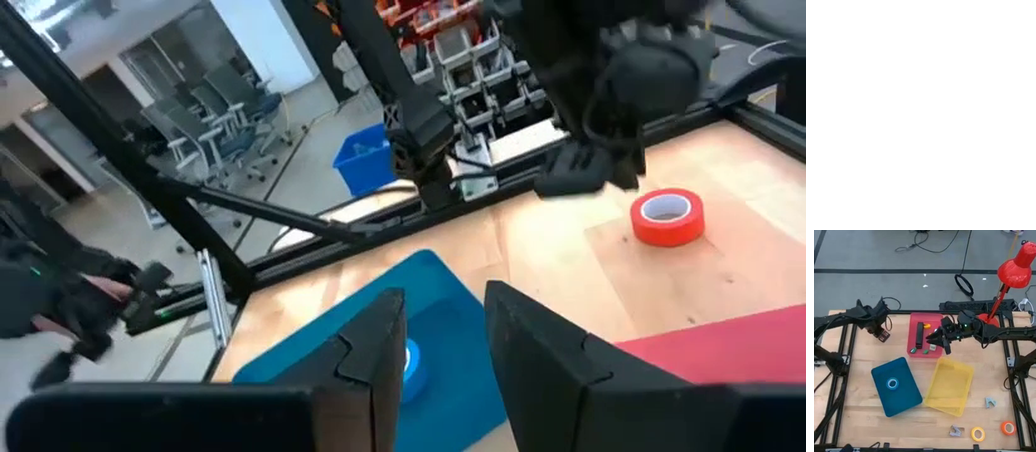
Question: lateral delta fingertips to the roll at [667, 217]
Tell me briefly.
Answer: For the roll at [667, 217]: 0.239 metres right.

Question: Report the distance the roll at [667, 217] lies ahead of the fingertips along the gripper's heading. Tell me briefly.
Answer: 0.271 metres ahead.

